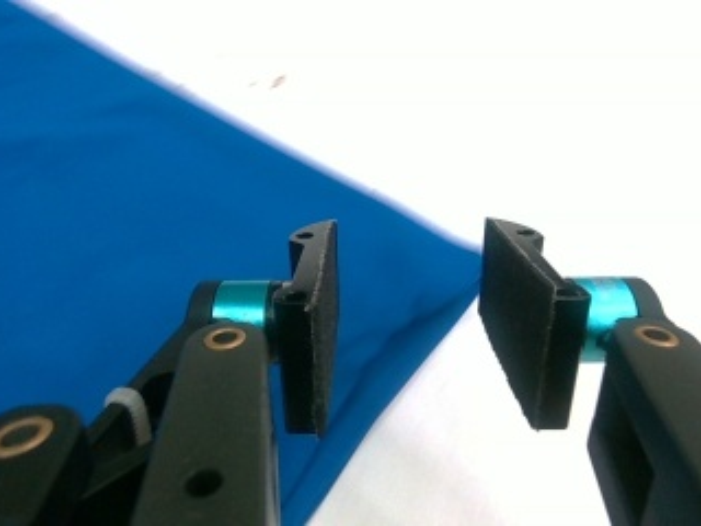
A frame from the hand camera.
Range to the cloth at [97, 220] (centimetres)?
Roughly 21.4 centimetres
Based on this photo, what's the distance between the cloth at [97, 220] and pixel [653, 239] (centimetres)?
Roughly 24.8 centimetres
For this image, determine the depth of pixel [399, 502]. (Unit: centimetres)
Roughly 15.5 centimetres
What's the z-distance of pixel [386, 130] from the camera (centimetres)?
Roughly 24.7 centimetres
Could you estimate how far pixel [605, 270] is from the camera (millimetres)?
Roughly 200 millimetres
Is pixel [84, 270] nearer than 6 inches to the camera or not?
Nope
